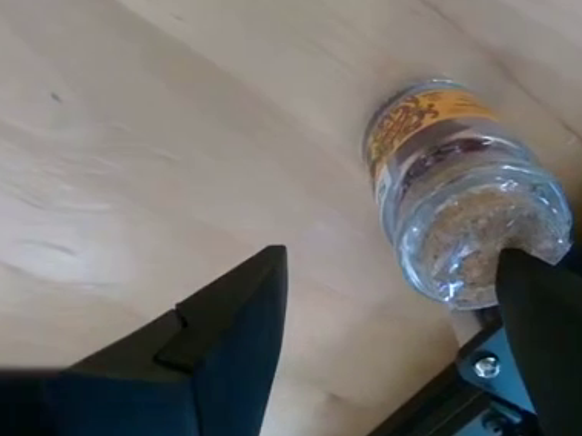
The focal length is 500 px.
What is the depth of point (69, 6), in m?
0.123
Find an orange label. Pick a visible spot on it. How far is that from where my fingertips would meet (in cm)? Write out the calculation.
Where the fingertips would meet: at (400, 269), depth ≈ 10.9 cm
Orange label: at (436, 105), depth ≈ 13.3 cm
Ahead = object depth - fingertip depth = 13.3 - 10.9 = 2.4 cm
Right of the fingertips ≈ 1.2 cm
Down from the fingertips ≈ -4.0 cm
Straight-line distance = sqrt(ahead^2 + right^2 + down^2) = sqrt(2.4^2 + 1.2^2 + (-4.0)^2) = 4.8 cm
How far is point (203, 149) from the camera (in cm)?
14.7
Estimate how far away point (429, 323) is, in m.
0.196
